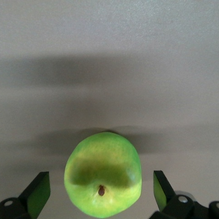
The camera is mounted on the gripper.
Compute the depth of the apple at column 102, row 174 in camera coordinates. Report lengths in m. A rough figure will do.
0.17 metres

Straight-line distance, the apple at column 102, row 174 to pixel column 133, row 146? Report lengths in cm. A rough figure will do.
7 centimetres

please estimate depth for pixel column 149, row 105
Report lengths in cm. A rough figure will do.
20 centimetres

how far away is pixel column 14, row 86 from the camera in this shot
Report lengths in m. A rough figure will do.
0.19 metres

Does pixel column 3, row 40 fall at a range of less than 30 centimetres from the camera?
yes

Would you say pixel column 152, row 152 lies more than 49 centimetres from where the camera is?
no

